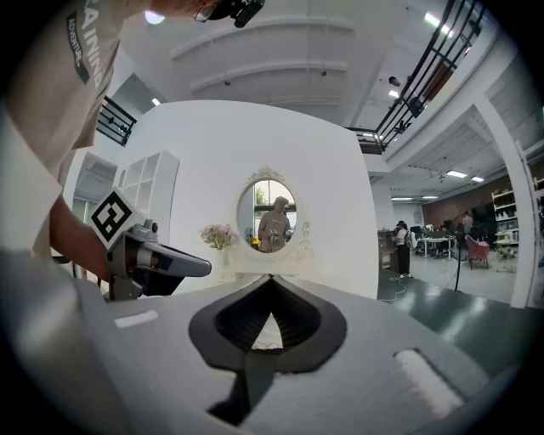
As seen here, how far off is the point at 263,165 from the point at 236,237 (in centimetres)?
63.1

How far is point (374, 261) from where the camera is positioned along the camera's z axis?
0.819 m

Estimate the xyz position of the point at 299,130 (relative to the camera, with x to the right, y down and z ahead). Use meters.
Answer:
(0.266, -0.795, 1.075)

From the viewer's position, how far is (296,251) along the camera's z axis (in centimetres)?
86.0

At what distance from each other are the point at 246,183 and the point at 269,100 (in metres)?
4.391

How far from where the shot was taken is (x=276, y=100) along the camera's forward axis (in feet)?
11.507

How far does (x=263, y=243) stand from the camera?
0.955m

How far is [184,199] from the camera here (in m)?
1.123

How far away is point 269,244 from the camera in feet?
3.100

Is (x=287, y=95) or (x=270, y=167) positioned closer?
(x=270, y=167)

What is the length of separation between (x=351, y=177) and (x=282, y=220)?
26.88 inches

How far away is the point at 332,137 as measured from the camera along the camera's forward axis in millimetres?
1028

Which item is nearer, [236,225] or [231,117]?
[236,225]

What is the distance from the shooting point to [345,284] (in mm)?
819

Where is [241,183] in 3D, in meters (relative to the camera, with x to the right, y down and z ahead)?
(-0.248, -0.255, 1.043)

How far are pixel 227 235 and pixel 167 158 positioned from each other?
1.092m

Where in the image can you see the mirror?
[270,216]

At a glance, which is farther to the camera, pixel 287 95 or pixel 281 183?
pixel 287 95
